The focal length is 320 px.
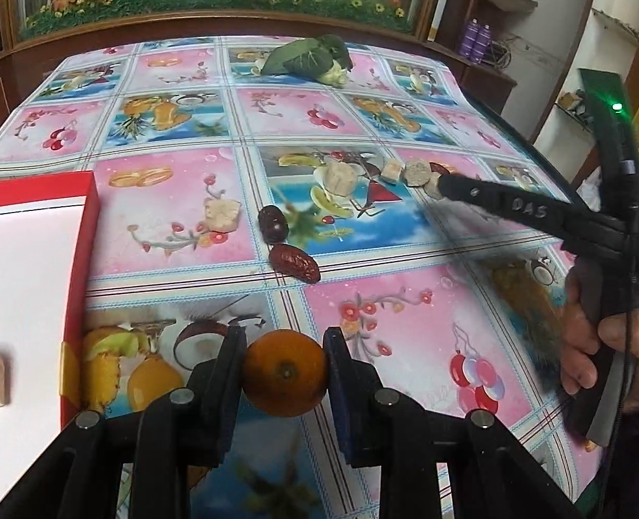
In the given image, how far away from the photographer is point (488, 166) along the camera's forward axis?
36.6 cm

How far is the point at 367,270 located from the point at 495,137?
0.423 metres

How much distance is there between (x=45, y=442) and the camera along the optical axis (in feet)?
0.290

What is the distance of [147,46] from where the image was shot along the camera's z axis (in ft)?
1.301

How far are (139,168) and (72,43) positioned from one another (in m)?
1.153

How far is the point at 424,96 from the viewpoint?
0.499m

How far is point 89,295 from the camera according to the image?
0.490 ft

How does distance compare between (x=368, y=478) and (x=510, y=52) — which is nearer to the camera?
(x=368, y=478)

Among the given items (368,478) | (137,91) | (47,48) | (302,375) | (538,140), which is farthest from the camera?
(538,140)

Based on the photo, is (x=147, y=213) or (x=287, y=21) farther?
(x=287, y=21)

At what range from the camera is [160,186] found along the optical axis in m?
0.218

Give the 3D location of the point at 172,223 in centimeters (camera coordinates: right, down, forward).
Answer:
(-9.7, -2.4, 19.8)

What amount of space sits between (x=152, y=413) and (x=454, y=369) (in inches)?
6.52

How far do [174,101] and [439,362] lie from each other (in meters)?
0.364

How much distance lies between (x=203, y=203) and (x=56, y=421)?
6.71 inches

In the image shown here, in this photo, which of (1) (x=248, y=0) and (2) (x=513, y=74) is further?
(2) (x=513, y=74)

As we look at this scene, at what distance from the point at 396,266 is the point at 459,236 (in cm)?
8.0

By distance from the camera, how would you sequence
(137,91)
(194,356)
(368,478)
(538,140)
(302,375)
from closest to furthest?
(302,375) < (368,478) < (194,356) < (137,91) < (538,140)

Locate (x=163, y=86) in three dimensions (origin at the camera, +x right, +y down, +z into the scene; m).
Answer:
(-0.197, -0.225, 0.337)

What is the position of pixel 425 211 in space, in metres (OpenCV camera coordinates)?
(0.091, -0.040, 0.265)

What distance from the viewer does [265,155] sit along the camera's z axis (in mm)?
266

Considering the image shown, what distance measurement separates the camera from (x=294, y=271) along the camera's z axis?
187mm

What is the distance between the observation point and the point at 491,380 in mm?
173
